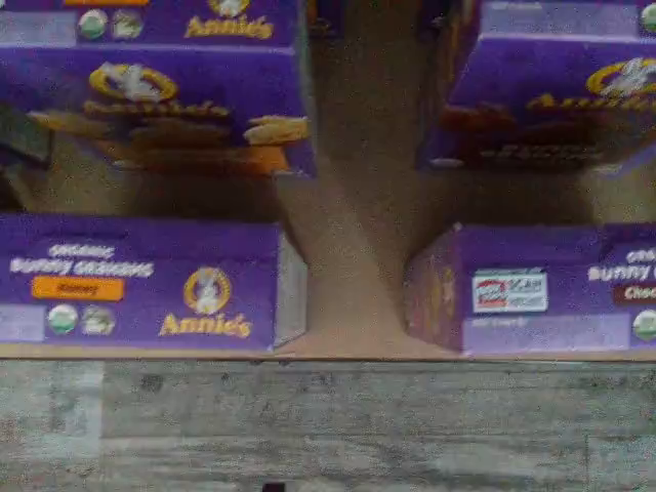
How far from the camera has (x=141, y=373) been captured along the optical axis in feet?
1.595

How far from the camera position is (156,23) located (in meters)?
0.240

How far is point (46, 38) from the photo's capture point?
9.40 inches

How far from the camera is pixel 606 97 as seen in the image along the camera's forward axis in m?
0.299

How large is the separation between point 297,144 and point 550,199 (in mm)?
190

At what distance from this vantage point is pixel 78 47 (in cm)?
23.9

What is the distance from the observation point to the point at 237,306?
0.219m

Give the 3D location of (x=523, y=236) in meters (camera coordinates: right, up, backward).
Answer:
(0.066, 0.007, -0.218)

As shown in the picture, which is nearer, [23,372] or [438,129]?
[438,129]

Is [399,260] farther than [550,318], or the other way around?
[399,260]

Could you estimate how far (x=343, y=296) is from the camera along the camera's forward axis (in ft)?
1.378

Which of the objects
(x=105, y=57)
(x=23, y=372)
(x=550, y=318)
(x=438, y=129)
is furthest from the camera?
(x=23, y=372)

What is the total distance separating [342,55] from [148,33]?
223mm

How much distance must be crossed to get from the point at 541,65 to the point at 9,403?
451 millimetres

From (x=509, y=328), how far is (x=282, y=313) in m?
0.087

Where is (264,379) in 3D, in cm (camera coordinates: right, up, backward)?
(-5.6, -9.6, -48.4)

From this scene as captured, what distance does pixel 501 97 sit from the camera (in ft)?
0.998

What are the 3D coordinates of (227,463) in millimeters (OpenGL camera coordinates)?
(-85, -159, -478)

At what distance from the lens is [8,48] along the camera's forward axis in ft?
0.788

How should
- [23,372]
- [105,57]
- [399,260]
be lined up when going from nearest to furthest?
[105,57], [399,260], [23,372]

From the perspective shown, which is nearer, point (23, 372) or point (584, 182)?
point (584, 182)

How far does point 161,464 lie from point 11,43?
0.341 metres

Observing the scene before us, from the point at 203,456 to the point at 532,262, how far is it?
347 mm
